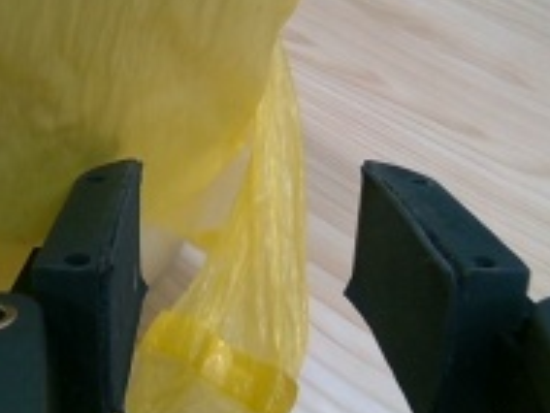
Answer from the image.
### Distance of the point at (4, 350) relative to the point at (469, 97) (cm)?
27.1 cm.

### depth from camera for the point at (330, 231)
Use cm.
21.7 cm.

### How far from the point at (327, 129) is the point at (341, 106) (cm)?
1.9 cm.

